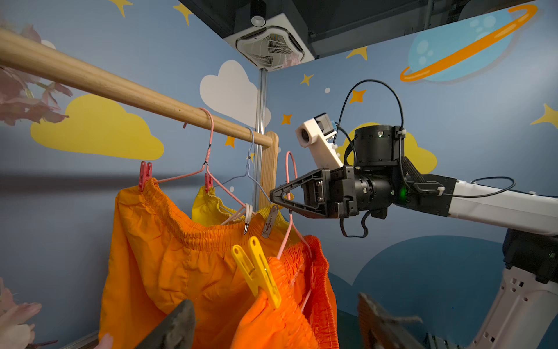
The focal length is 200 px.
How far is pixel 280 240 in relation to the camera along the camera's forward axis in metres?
0.325

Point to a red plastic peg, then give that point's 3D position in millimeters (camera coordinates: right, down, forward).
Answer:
(145, 175), at (-251, -26, 376)

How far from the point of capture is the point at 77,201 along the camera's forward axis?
0.417 meters

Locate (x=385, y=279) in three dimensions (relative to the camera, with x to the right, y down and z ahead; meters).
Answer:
(0.393, 0.299, 0.695)

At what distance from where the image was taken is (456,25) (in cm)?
56.8

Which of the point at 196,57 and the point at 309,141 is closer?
the point at 309,141

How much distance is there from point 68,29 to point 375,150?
60.5 cm

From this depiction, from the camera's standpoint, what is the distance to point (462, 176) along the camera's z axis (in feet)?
1.913

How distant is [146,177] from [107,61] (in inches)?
10.72

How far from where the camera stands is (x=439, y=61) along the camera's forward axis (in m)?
0.591

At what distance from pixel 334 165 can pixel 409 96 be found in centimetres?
54.1

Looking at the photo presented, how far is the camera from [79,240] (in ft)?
1.403

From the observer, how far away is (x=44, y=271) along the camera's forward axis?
39.0cm

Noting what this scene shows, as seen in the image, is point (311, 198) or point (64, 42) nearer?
point (311, 198)

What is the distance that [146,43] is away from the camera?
0.484 metres

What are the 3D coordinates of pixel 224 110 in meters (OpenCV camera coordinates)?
(-0.187, -0.268, 0.715)

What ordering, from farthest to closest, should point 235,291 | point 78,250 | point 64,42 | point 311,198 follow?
point 78,250
point 64,42
point 235,291
point 311,198

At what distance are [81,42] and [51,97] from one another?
31.0 cm
